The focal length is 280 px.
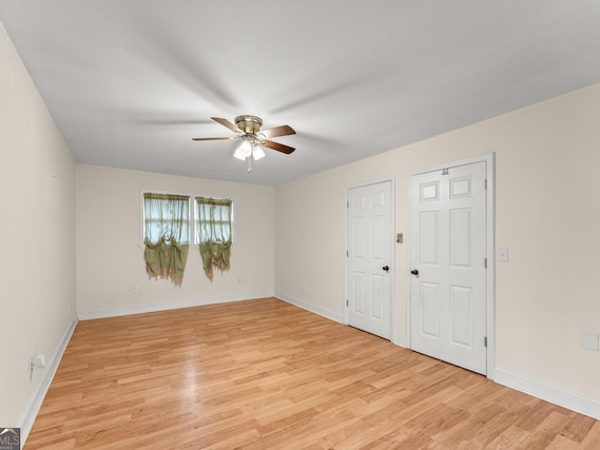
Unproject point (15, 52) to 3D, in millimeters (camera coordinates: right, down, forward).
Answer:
(-1791, -1086, 1691)

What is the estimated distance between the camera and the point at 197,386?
253 cm

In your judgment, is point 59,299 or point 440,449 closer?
point 440,449

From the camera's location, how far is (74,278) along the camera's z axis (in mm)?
4134

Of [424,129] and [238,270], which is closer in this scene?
[424,129]

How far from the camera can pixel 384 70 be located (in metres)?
1.98

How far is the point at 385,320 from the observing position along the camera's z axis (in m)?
3.86

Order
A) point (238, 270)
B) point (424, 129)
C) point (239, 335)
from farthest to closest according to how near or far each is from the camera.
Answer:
1. point (238, 270)
2. point (239, 335)
3. point (424, 129)

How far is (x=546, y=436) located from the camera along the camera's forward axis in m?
2.00

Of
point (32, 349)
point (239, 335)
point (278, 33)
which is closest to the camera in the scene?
point (278, 33)

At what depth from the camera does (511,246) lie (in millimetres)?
2685

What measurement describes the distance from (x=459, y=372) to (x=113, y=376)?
11.4ft

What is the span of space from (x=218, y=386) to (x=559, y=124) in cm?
374

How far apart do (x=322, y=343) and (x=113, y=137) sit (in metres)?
3.62

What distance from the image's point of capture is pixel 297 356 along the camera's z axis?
321 centimetres

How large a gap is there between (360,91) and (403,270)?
233 centimetres

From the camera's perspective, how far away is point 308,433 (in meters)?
1.96

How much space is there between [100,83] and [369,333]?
13.6 ft

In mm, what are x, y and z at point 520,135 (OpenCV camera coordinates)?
(2030, -827, 2648)

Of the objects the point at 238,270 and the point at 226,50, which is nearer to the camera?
the point at 226,50

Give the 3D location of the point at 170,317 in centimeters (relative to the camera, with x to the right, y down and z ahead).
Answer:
(-218, 156, 460)

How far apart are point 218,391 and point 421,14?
3.08 meters

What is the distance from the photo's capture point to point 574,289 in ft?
7.60
